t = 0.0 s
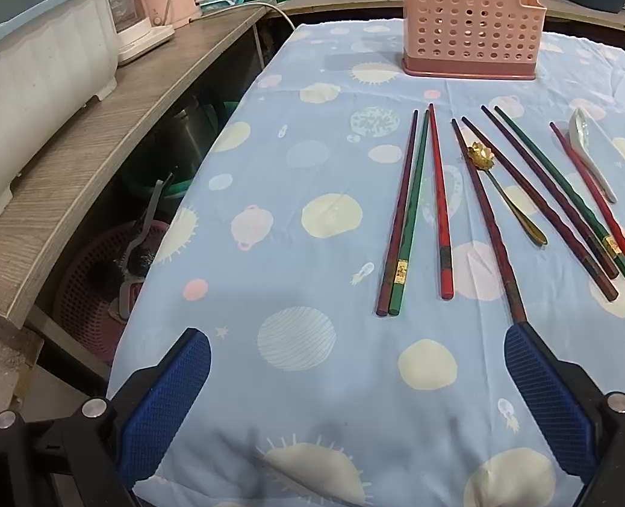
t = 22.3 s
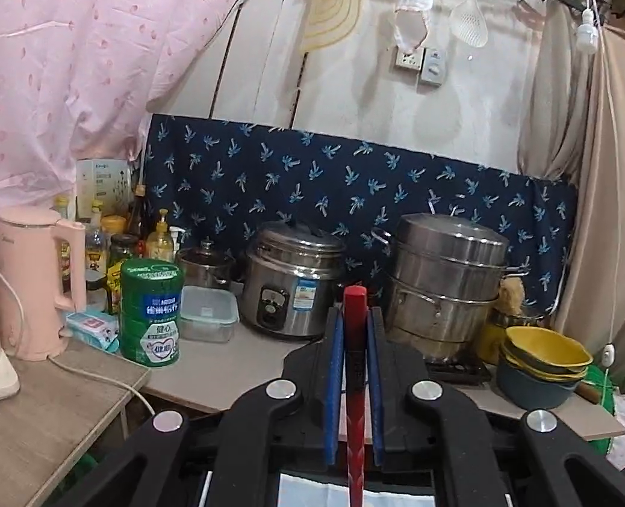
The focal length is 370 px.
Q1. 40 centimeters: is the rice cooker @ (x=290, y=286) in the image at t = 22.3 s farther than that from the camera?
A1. Yep

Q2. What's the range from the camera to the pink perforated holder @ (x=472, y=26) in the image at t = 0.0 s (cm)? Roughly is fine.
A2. 35

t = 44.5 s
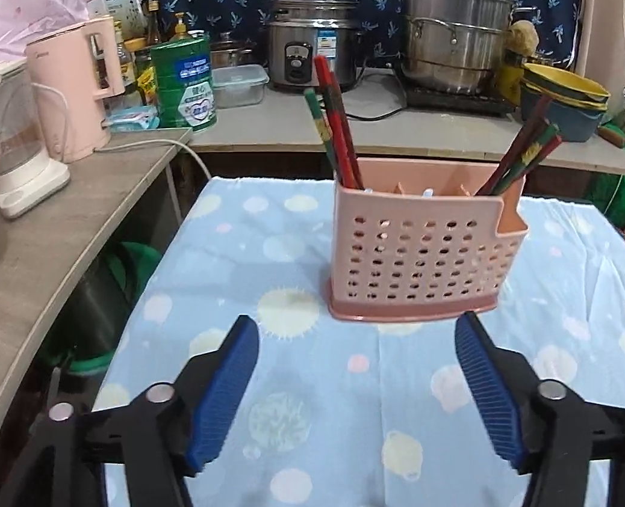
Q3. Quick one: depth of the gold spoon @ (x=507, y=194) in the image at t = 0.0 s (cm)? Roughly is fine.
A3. 27

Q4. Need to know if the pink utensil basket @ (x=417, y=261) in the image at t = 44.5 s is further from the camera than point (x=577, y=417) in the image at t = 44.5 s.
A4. Yep

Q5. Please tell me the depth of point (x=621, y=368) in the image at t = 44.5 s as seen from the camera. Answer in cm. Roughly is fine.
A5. 28

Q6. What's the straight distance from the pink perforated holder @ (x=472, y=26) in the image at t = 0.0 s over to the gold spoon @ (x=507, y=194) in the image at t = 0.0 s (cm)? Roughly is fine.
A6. 24

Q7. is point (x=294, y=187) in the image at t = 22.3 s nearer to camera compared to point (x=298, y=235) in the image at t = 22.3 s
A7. Nope

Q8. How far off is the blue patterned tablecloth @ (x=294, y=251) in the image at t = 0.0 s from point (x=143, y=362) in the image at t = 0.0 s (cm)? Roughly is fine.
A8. 14

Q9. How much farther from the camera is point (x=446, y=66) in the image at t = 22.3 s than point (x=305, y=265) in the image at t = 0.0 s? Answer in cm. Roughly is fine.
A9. 83

